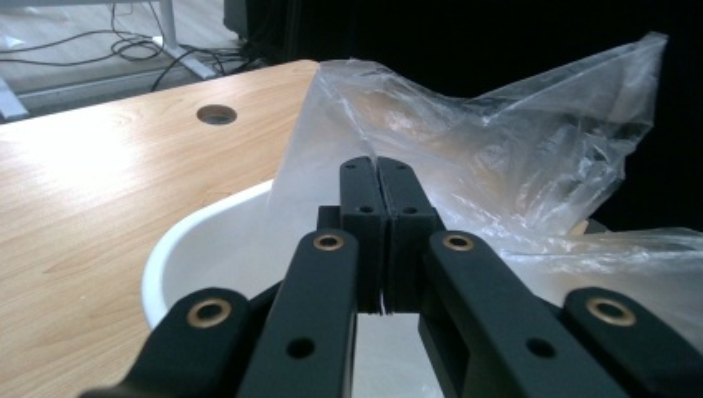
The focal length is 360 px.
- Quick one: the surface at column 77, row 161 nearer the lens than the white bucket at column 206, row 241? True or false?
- false
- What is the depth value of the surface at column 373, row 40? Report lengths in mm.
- approx. 1306 millimetres
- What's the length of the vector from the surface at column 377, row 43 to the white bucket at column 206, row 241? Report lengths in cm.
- approx. 130.2 centimetres
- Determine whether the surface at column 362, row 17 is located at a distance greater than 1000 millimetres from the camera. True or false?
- true
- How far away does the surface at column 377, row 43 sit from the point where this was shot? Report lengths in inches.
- approx. 50.9 inches
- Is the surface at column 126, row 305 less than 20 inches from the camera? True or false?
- true
